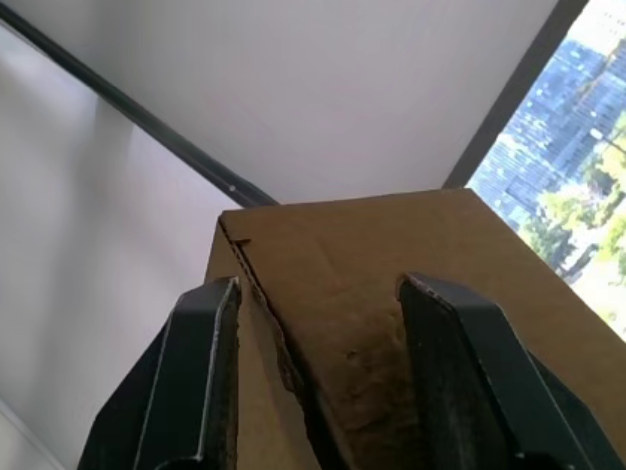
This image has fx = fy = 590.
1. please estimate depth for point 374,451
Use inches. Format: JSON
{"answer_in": 3.3}
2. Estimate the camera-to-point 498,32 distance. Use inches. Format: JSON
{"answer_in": 21.2}
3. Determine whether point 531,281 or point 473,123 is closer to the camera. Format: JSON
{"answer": "point 531,281"}
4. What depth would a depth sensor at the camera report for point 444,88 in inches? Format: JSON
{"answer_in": 23.0}
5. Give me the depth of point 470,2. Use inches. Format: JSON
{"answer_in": 21.3}
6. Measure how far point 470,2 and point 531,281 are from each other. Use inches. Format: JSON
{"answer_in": 18.7}
